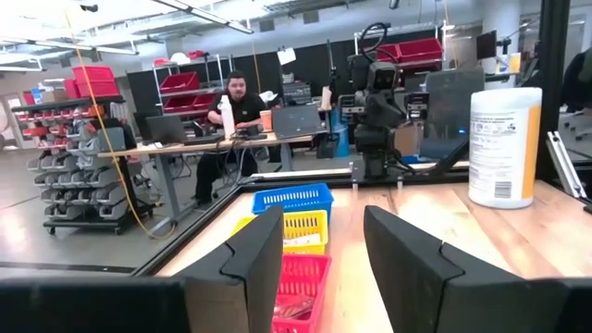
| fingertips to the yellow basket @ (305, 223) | 411 mm |
